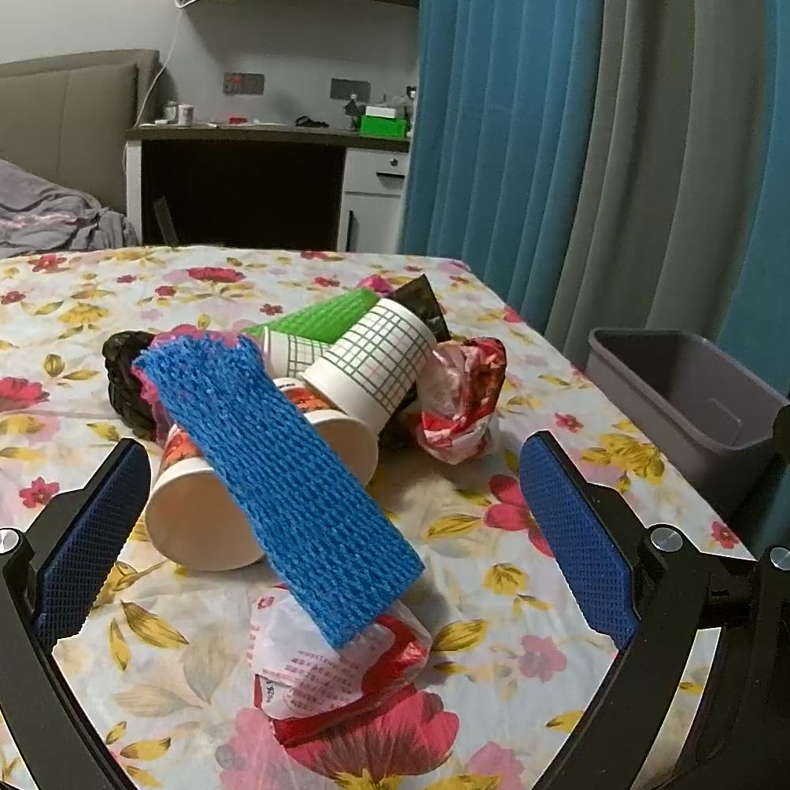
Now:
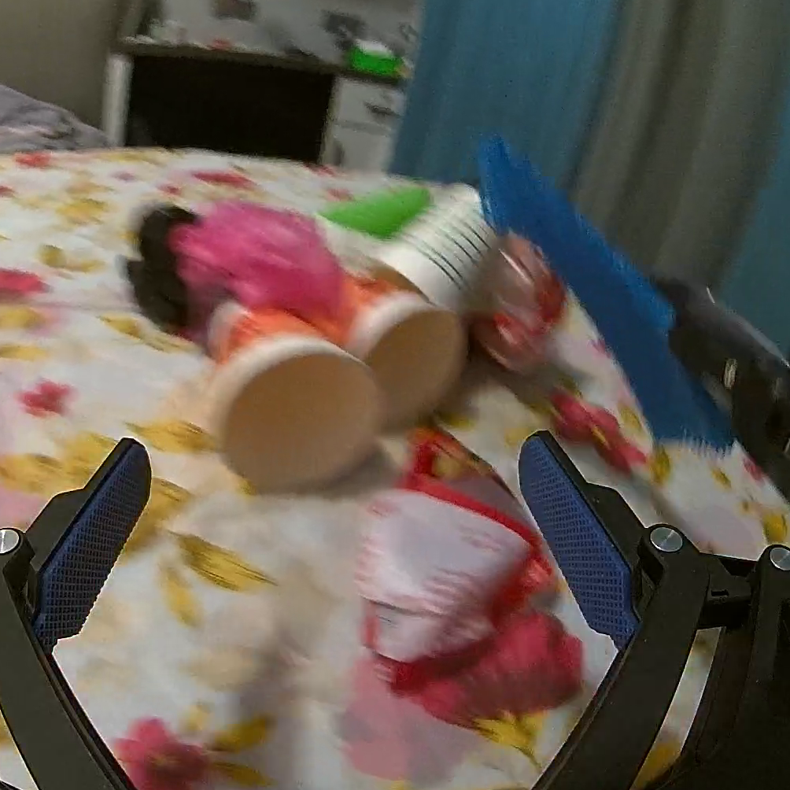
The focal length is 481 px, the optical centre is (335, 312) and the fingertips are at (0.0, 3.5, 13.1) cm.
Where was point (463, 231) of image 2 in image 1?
[382, 347]
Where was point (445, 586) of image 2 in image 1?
[307, 666]
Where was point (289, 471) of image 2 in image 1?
[214, 560]
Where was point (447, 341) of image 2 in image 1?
[363, 448]
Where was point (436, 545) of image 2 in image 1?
[302, 635]
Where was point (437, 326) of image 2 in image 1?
[353, 438]
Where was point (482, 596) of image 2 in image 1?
[352, 673]
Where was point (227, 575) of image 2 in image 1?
[154, 635]
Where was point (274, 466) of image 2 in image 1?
[198, 556]
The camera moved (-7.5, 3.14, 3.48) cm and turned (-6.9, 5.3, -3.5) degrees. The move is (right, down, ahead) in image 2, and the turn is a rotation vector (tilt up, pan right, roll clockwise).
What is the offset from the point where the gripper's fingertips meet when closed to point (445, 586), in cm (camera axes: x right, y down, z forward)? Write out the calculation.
Same point in image 1: (307, 666)
Lens distortion: too large to triangulate
Depth: about 13.2 cm
Right of the camera: about 3.5 cm
Down from the camera: about 8.7 cm
Offset = (right, down, depth) - fingertips = (3.5, 8.7, 13.2) - (0.0, 3.5, 13.1) = (3.5, 5.2, 0.1) cm
Is that point where the fingertips would close? no
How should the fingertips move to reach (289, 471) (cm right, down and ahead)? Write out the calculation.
Same point in image 1: (214, 560)
Lens distortion: too large to triangulate
Depth: about 20.2 cm
Right of the camera: about -2.0 cm
Down from the camera: about 7.0 cm
Offset = (right, down, depth) - fingertips = (-2.0, 7.0, 20.2) - (0.0, 3.5, 13.1) = (-2.0, 3.5, 7.1) cm
Is that point where the fingertips would close? no
